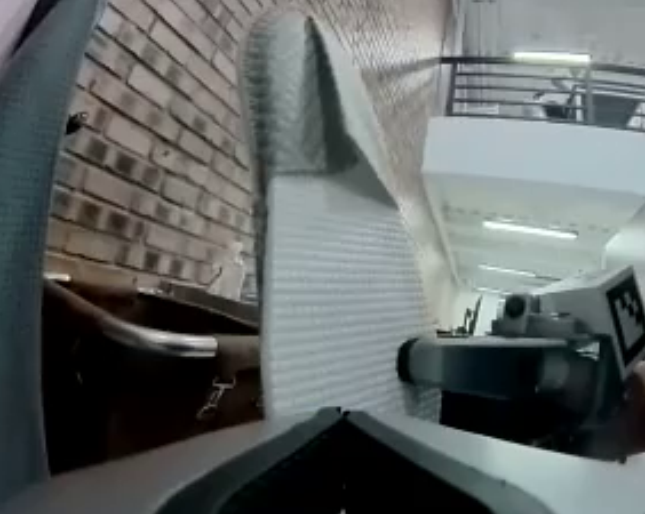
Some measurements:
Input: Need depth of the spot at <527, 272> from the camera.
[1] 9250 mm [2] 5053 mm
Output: 2
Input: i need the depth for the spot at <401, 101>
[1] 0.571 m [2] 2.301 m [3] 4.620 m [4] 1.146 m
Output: 2
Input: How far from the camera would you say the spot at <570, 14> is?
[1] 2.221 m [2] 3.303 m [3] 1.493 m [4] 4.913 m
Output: 2
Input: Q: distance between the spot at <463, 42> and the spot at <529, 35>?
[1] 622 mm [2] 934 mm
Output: 2
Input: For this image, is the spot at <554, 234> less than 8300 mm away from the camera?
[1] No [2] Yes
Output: 2
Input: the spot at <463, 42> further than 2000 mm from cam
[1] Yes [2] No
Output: 1
